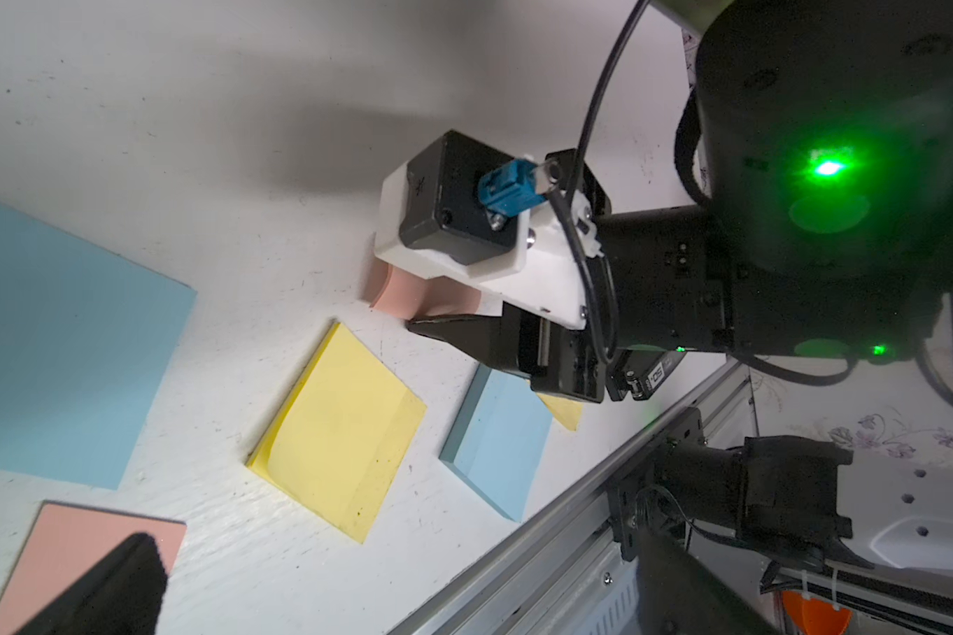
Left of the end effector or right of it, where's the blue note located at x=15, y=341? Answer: left
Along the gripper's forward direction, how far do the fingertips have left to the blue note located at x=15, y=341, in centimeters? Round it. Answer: 7 cm
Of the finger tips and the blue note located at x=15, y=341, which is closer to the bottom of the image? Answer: the finger tips
